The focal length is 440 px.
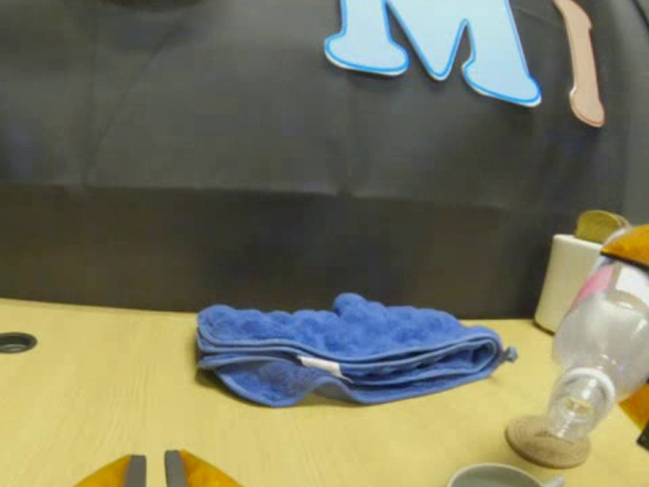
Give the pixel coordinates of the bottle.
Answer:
(603, 344)

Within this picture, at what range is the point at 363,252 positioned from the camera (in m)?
0.610

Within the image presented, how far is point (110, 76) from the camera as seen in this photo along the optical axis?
1.519 feet

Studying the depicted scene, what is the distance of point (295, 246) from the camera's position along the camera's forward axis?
579mm

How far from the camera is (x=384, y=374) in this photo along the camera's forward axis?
0.427 metres

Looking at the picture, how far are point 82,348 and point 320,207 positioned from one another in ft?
1.173

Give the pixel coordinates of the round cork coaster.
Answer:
(546,442)

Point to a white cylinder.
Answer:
[566,279]

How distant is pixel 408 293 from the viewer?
2.131 feet

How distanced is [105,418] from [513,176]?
0.668 meters

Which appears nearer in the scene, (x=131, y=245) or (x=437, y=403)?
(x=437, y=403)

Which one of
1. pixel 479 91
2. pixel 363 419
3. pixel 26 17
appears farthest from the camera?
pixel 479 91

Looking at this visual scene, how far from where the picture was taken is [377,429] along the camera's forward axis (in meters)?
0.353

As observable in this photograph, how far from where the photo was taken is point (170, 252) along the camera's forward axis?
53.5 centimetres

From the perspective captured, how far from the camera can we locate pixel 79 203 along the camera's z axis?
48.2 centimetres

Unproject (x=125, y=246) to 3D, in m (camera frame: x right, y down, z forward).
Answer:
(-0.253, 0.004, 0.516)

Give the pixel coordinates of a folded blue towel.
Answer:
(350, 350)

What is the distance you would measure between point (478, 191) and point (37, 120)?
2.060ft

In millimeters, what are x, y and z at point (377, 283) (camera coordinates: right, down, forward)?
(79, 63, 629)

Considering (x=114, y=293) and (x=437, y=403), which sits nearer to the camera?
(x=437, y=403)

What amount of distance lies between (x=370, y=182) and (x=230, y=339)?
0.312 meters
